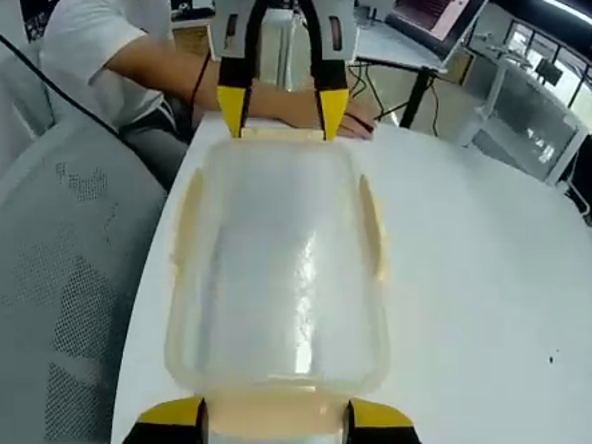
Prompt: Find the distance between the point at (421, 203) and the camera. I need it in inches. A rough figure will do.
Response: approximately 16 in

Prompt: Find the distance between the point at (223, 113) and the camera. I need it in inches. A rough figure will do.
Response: approximately 8 in

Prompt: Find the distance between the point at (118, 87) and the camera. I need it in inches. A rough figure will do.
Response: approximately 20 in

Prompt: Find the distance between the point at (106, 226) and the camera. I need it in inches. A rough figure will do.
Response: approximately 11 in

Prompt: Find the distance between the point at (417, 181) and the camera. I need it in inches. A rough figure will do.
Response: approximately 18 in

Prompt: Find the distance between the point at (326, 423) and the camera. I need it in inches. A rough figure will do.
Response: approximately 4 in

